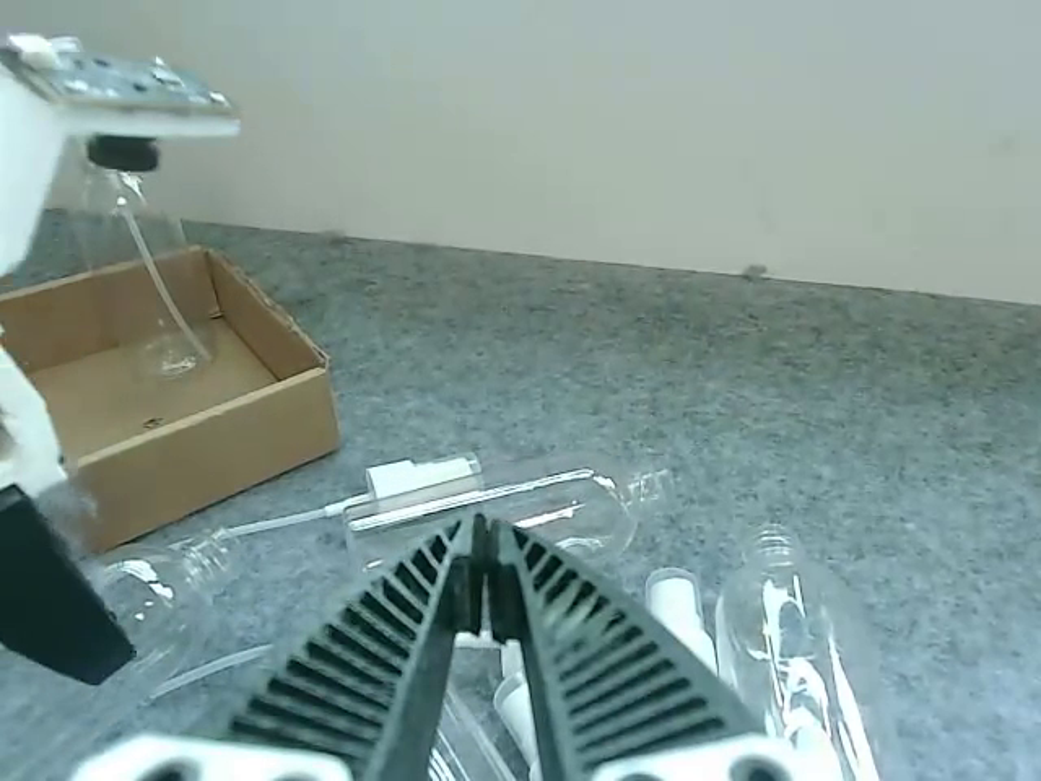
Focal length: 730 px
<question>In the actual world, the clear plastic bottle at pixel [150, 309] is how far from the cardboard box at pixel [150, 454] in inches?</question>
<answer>4.3 inches</answer>
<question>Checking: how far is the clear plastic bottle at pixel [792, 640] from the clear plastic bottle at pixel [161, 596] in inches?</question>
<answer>8.3 inches</answer>
